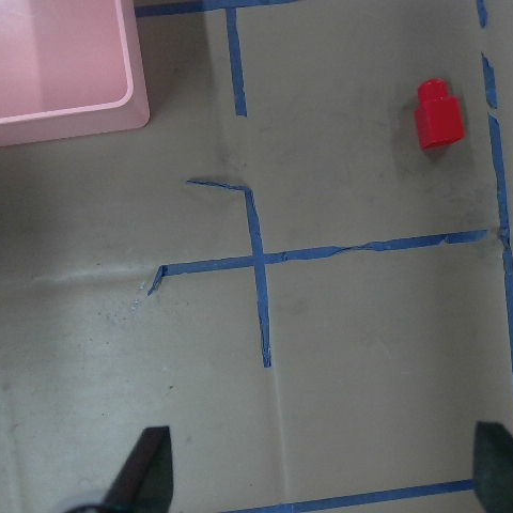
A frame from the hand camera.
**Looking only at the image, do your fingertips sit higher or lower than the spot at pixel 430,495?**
higher

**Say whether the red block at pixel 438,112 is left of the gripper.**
nope

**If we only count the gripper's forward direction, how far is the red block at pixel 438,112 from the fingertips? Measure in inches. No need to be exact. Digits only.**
12

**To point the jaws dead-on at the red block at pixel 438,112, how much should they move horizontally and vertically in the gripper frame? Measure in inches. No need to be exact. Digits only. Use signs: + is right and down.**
(5, -6)

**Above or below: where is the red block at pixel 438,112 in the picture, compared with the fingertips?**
above

